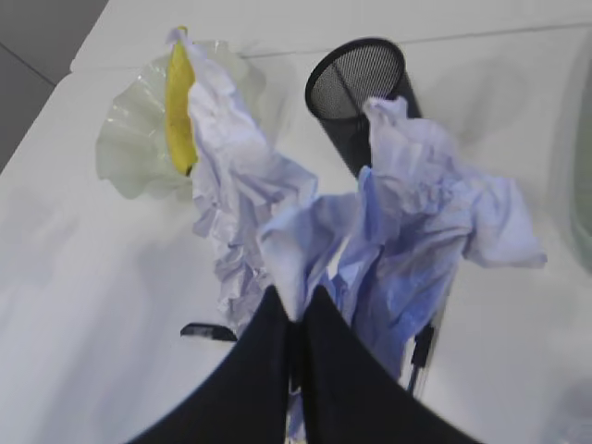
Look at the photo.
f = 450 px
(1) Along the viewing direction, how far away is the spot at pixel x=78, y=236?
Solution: Roughly 606 mm from the viewpoint.
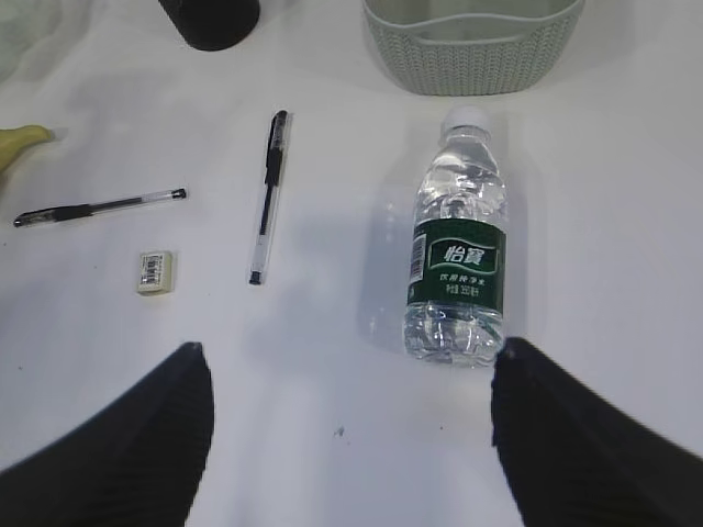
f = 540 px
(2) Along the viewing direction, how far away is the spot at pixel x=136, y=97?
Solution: Roughly 498 mm from the viewpoint.
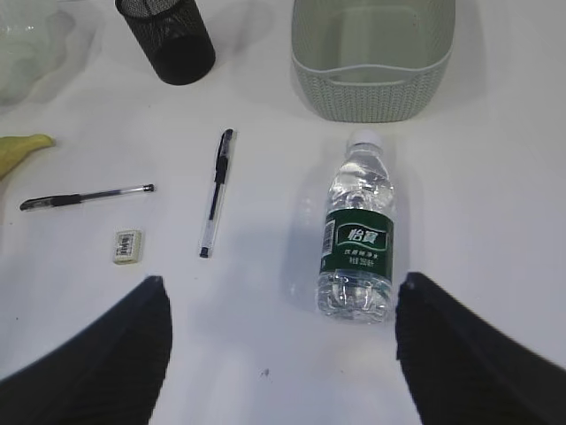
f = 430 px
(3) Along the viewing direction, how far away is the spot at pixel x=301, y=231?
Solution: Roughly 424 mm from the viewpoint.
